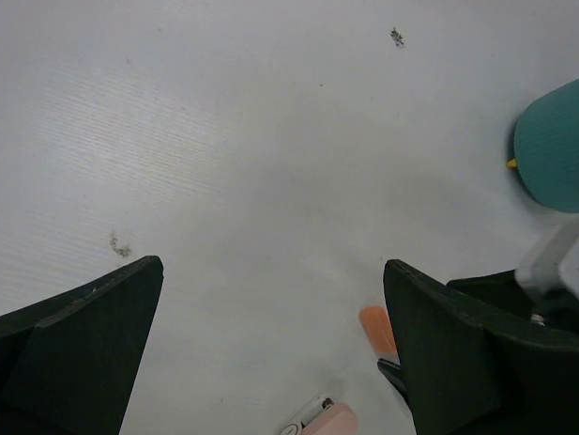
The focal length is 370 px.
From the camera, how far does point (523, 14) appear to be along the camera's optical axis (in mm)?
477

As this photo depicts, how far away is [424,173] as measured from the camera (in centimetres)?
38.9

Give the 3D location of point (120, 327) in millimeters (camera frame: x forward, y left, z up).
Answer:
(112, 52, -34)

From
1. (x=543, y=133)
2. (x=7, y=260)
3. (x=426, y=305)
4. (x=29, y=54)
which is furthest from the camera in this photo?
(x=543, y=133)

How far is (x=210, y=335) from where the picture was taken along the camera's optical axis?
0.30m

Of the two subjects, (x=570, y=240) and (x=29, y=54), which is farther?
(x=29, y=54)

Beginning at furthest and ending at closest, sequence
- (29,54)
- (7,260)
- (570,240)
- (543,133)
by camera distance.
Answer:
(543,133)
(29,54)
(7,260)
(570,240)

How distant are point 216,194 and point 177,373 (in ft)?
0.48

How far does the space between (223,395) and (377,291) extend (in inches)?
6.55

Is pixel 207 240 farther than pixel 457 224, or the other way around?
pixel 457 224

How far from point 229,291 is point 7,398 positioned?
24.0 centimetres

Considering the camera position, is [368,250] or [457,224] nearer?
[368,250]

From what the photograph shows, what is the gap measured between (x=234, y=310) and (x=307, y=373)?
0.09m

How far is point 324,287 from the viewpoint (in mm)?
334

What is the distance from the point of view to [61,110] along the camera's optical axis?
0.28 metres

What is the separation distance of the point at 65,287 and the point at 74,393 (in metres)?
0.21

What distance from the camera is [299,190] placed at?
1.113 ft

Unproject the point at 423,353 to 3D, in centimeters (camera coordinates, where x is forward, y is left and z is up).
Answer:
(10.7, -3.9, -4.0)

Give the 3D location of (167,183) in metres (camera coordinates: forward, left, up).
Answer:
(0.301, 0.101, 0.028)

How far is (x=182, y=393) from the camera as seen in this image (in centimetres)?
28.3

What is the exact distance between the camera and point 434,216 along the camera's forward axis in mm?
386

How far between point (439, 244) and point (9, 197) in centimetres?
38.3

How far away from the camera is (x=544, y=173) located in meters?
0.39
